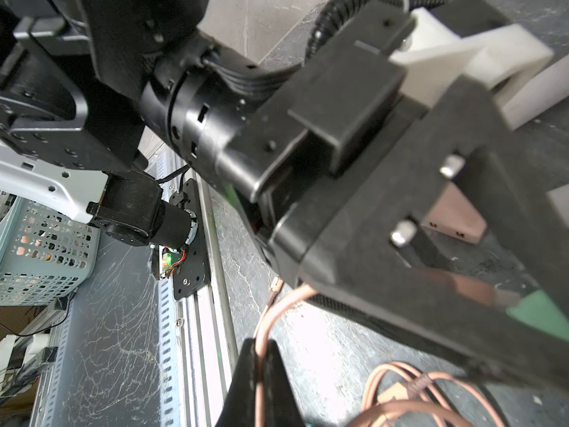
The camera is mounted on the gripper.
How far away from the viewer does the point at <184, 279> sit?
Somewhere near 34.7 cm.

Which of these two is further from the camera: the point at <392, 383>, the point at <386, 186>?
That's the point at <392, 383>.

Tell me the distance between the camera and the point at <277, 403>.
The depth is 6.3 cm.

Is the point at <130, 285> more than 20 cm from where the picture was taken? Return a boolean.
True

In three-dimensional space, how far apart are the point at <392, 383> and the point at <413, 145>?
They're about 18.6 cm apart.

How far into the scene is the point at <413, 145>, counting from the camera?
Somewhere near 7.5 cm.

